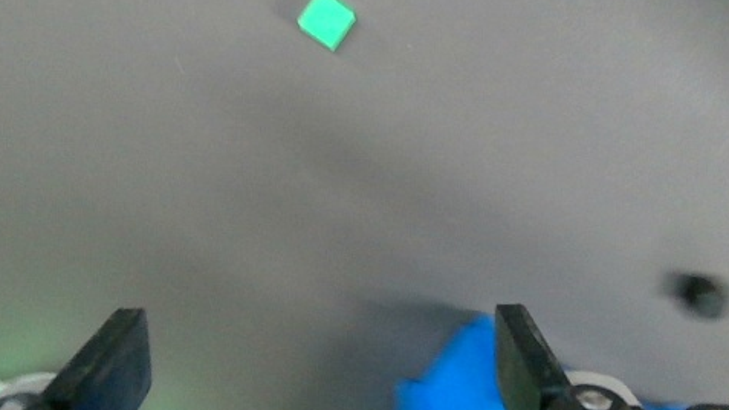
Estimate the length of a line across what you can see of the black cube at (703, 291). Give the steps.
Physical size ≈ 4.6 cm
Opposite edges: (703, 276), (703, 317)
Size in the image = 317 - 276 = 41 px
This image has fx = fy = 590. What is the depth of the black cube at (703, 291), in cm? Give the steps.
Distance = focal length · physical size / size in the image = 590 · 4.6 / 41 = 66.2 cm
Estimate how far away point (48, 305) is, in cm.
62.5
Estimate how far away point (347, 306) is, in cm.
63.8
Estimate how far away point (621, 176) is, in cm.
59.7
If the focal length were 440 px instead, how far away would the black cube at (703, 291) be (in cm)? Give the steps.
Distance = focal length · physical size / size in the image = 440 · 4.6 / 41 = 49.4 cm
